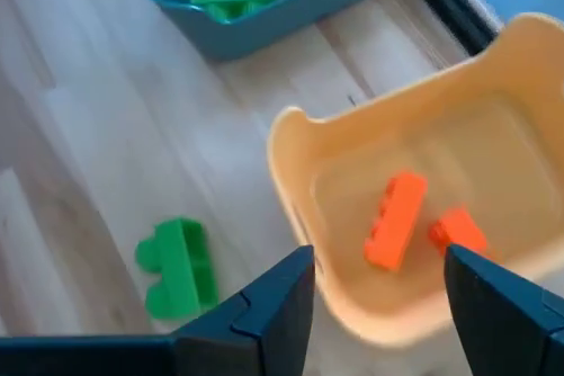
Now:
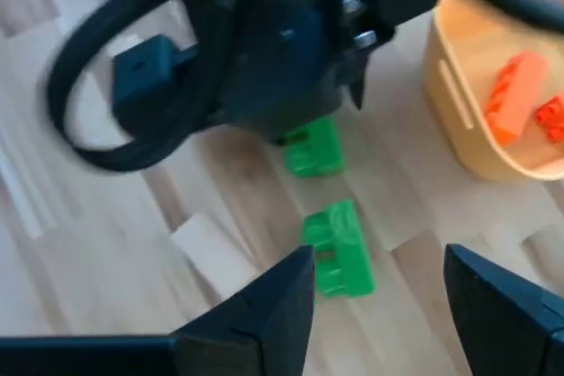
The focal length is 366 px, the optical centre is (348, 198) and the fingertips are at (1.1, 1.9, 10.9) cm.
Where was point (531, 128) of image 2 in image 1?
[424, 247]
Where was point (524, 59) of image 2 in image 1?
[401, 180]
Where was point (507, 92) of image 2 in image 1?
[383, 218]
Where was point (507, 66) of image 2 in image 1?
[389, 185]
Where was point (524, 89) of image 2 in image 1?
[401, 214]
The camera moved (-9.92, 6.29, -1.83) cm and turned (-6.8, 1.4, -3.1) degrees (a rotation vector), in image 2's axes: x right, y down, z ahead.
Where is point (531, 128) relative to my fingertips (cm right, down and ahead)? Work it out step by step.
In image 1: (424, 247)
Lens distortion: small
Without the rotation = (424, 247) rotated by (6.8, -1.4, 3.1) degrees = (412, 207)
Disparity in x = 412 - 531 = -119 px
Pixels from centre = 412 - 348 = 64 px
Depth = (focal length * move right - pixels from centre * move ahead) / disparity = (366 * (-9.92) - 64 * (-1.83)) / (-119) = (-3630.72 - (-117.12)) / (-119) = -3513.6 / (-119) = 29.5 cm
Right of the camera: about 14.9 cm
Down from the camera: about -5.6 cm
From the fingertips = (right, down, depth) - fingertips = (14.9, -5.6, 29.5) - (1.1, 1.9, 10.9) = (13.8, -7.5, 18.6) cm
Between the fingers? no
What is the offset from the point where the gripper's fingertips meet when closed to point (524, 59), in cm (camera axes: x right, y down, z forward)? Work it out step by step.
In image 1: (401, 180)
Lens distortion: small
Without the rotation = (401, 180) rotated by (6.8, -1.4, 3.1) degrees = (395, 139)
Disparity in x = 395 - 524 = -129 px
Pixels from centre = 395 - 348 = 47 px
Depth = (focal length * move right - pixels from centre * move ahead) / disparity = (366 * (-9.92) - 47 * (-1.83)) / (-129) = (-3630.72 - (-86.01)) / (-129) = -3544.71 / (-129) = 27.5 cm
Right of the camera: about 13.3 cm
Down from the camera: about -10.5 cm
From the fingertips = (right, down, depth) - fingertips = (13.3, -10.5, 27.5) - (1.1, 1.9, 10.9) = (12.2, -12.4, 16.6) cm
Between the fingers? no
